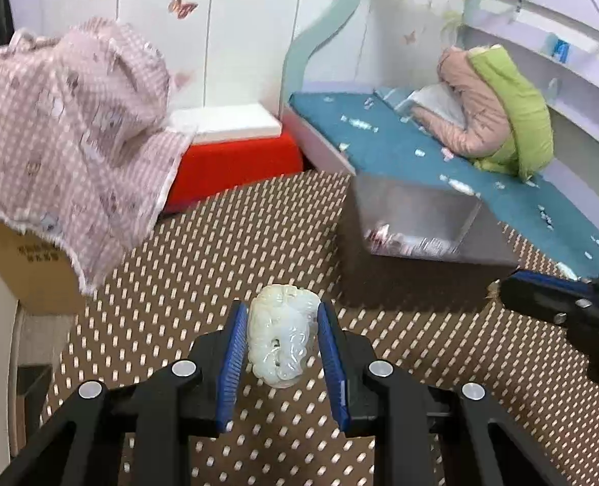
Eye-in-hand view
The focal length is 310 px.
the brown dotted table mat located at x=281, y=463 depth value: 0.149 meters
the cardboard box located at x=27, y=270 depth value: 0.677 meters
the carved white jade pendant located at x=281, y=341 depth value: 0.113 meters
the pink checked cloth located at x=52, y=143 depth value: 0.476 meters
